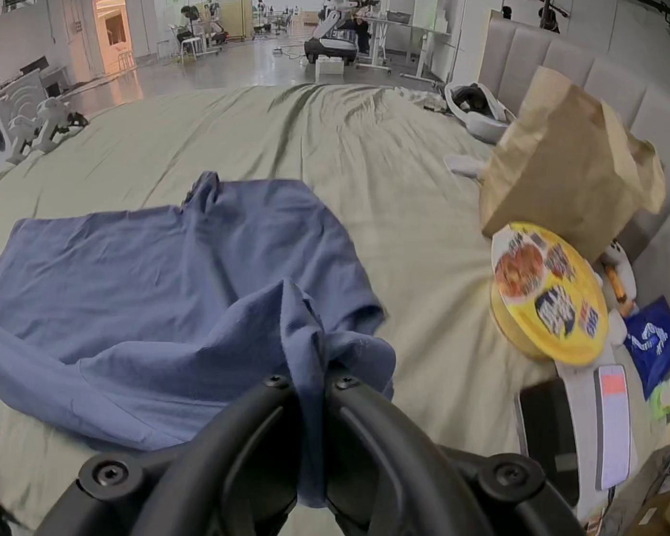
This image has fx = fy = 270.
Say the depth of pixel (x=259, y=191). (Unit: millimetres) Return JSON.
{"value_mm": 376}
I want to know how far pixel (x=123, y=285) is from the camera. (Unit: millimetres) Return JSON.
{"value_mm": 258}
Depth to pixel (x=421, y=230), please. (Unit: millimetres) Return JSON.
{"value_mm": 358}
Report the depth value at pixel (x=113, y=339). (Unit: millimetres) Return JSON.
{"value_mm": 216}
